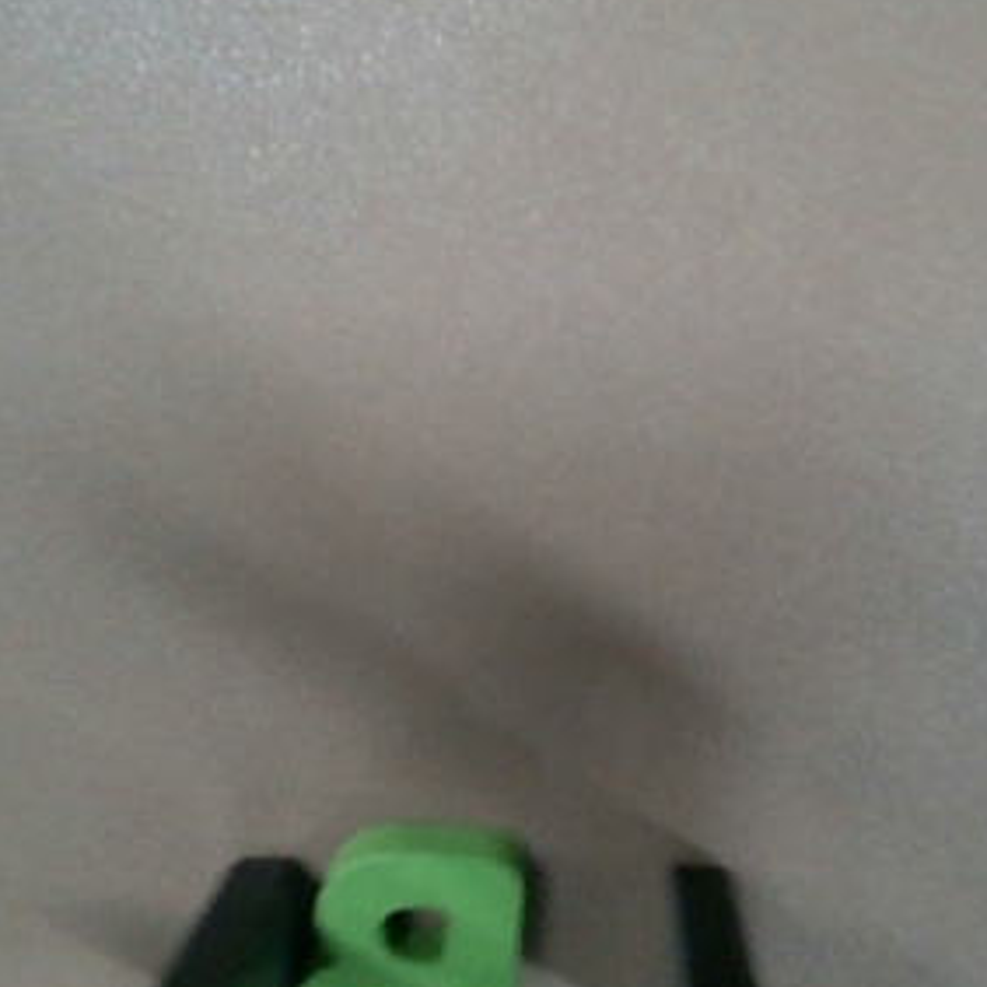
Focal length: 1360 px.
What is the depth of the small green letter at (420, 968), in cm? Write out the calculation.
Real span ~ 2.1 cm
Edge pixels: (331, 960), (520, 977)
Span in pixels = sqrt((520 - 331)**2 + (977 - 960)**2) = 190 px
Depth = focal length * real span / span in pixels = 1360 * 2.1 / 190 = 15.0 cm
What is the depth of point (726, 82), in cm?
14.0
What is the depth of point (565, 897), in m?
0.155
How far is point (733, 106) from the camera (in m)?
0.140
